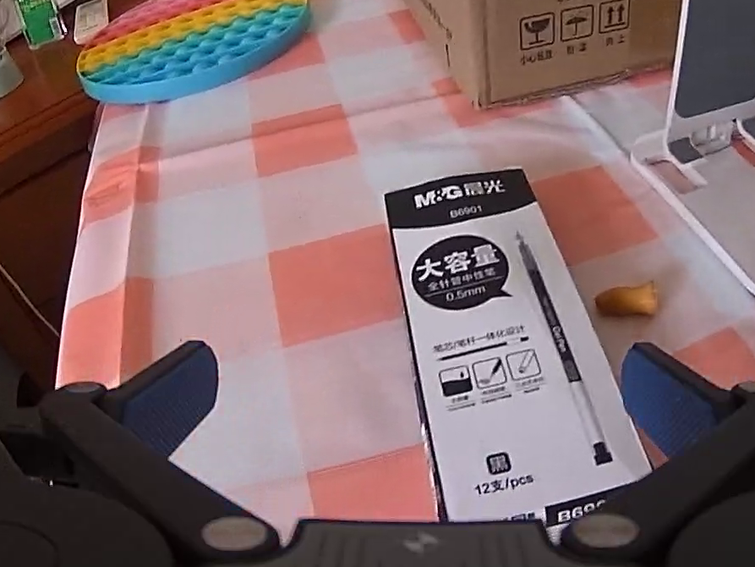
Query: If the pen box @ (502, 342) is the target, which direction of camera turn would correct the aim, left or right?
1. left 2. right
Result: 2
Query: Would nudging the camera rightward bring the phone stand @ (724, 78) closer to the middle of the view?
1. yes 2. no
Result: 1
